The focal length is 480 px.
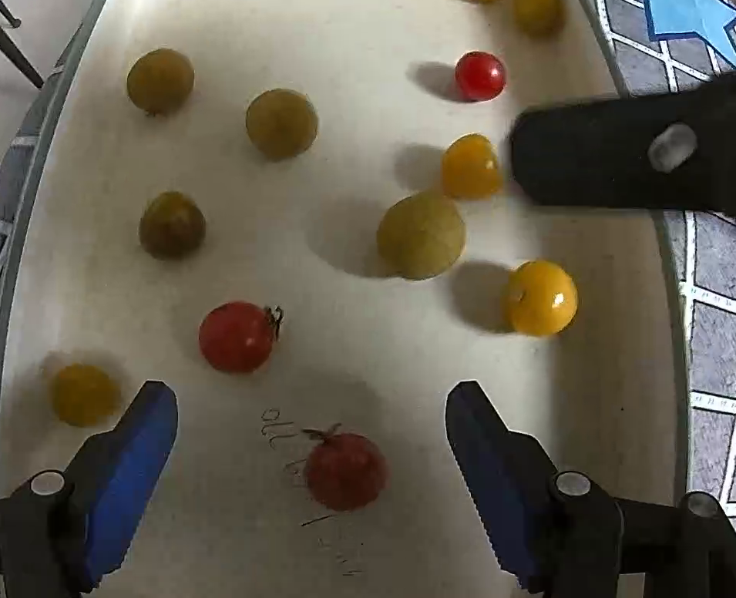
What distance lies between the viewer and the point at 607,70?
0.150 m

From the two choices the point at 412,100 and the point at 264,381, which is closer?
the point at 264,381

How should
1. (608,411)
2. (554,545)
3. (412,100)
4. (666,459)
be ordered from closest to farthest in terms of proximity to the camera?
(554,545) < (666,459) < (608,411) < (412,100)

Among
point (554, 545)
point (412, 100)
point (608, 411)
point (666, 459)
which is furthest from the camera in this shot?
point (412, 100)

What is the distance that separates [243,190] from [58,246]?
72 mm

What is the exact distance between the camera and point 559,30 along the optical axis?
0.179 metres

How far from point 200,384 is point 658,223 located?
0.156m

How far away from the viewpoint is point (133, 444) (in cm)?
8.4

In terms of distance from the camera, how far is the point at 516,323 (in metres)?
0.140

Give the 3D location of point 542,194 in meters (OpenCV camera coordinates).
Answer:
(0.032, -0.018, 0.080)

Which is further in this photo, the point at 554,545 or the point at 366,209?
the point at 366,209

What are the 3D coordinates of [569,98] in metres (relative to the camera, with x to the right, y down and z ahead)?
(0.089, -0.083, 0.177)

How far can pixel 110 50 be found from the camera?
0.163 m

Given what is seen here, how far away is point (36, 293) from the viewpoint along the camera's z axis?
13.4 centimetres

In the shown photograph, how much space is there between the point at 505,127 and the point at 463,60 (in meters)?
0.031

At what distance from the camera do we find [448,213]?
0.139m

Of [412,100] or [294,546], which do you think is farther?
[412,100]

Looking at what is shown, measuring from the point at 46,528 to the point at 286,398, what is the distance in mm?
90

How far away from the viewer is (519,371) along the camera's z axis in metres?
0.149

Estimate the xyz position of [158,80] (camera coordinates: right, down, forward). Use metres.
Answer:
(-0.076, -0.081, 0.150)

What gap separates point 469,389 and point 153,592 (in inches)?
4.78

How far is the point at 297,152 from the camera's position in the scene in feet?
0.507

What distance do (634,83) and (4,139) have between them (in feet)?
3.684
